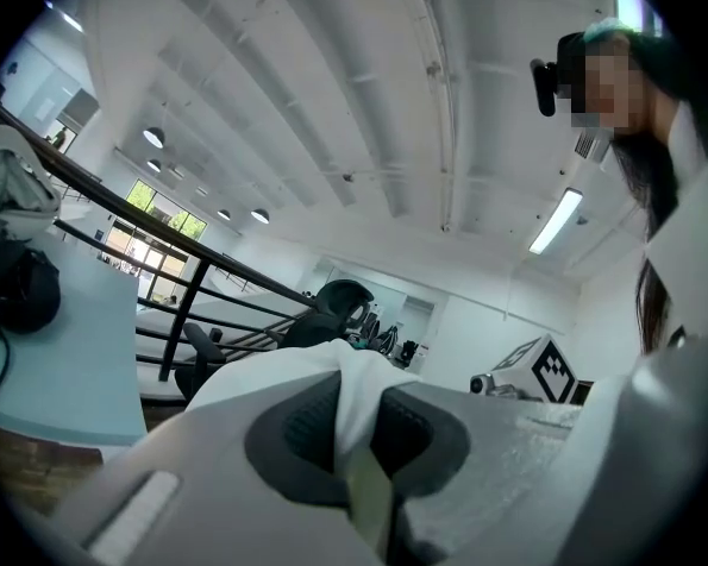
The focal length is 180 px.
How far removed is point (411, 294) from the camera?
496.0 centimetres

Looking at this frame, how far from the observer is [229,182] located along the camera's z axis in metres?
4.793

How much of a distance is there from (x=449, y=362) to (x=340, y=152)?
4263 mm

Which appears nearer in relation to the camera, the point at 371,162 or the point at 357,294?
the point at 357,294

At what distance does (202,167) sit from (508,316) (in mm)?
8446

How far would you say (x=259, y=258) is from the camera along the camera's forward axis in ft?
18.176

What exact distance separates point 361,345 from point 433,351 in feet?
5.542

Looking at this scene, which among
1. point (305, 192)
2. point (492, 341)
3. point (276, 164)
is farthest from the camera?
point (305, 192)

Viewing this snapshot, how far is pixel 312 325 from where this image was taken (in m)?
0.496

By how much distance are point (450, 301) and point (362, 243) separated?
89.13 inches

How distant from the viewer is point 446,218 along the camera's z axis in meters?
2.994

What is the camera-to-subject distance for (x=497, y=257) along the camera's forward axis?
279.4 centimetres

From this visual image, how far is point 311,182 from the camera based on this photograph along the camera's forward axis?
4.198 m

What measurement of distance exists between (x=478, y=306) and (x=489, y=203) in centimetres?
170.0

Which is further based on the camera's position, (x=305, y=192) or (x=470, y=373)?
(x=305, y=192)

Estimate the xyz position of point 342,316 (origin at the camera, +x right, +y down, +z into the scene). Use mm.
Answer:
(-42, 120, 624)

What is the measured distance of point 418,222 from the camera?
12.071 ft

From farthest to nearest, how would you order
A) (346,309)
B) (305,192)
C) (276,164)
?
1. (305,192)
2. (276,164)
3. (346,309)

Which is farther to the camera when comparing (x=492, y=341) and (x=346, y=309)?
(x=492, y=341)

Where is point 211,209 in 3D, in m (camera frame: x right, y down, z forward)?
(-4.931, -2.556, 4.967)

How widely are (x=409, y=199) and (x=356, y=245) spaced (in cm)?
157.1

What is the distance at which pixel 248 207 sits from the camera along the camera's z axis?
5.833 m

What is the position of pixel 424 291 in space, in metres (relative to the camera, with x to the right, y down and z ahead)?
(1.944, 0.248, 4.810)
